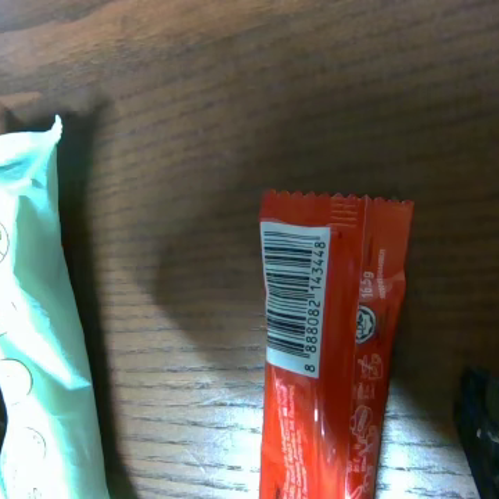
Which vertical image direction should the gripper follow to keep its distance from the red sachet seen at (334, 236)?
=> Down.
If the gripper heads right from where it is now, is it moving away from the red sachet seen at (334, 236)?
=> Nope.
